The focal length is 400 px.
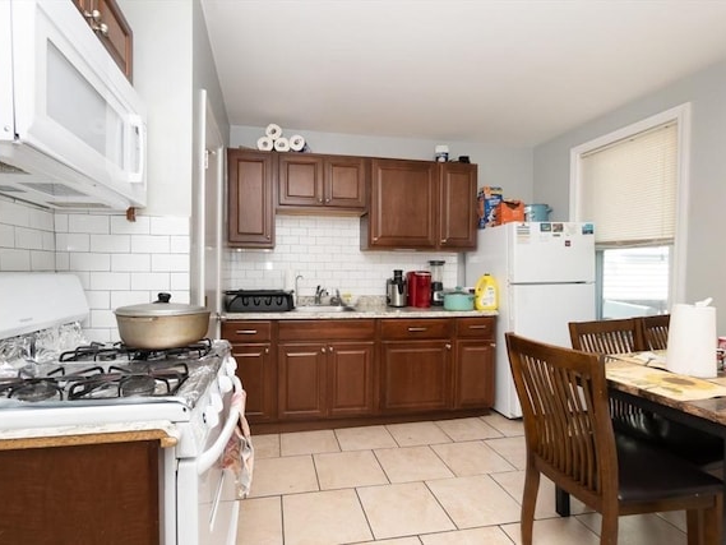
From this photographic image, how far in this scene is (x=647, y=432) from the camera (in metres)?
1.77

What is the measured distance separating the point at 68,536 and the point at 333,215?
278 cm

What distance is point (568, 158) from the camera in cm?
355

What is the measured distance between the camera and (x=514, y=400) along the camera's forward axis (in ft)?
10.0

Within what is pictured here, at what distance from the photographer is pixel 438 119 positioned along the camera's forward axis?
325cm

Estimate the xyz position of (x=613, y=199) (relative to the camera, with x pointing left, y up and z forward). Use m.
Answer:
(-1.98, 0.58, 3.15)

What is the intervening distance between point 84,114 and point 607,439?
1824 mm

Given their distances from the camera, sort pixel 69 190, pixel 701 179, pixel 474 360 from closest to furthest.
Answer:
1. pixel 69 190
2. pixel 701 179
3. pixel 474 360

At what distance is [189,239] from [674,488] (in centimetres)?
203

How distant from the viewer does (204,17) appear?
1992mm

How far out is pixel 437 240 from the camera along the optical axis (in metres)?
3.36

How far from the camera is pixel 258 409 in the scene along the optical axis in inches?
110

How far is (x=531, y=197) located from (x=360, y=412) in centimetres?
273

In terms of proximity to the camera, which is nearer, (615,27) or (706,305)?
(706,305)

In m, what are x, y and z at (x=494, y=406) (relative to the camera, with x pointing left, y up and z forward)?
(-1.08, -1.10, 3.26)

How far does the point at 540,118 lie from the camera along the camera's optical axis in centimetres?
327

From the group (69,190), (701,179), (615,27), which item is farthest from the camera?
(701,179)

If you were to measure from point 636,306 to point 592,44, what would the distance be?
75.2 inches

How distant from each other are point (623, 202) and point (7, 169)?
11.8 feet

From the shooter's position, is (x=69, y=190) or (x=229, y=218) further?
(x=229, y=218)

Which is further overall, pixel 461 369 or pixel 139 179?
pixel 461 369

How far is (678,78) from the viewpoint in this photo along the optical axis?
2.59 metres

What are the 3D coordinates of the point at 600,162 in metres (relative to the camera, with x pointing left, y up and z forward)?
(-1.95, 0.90, 3.27)
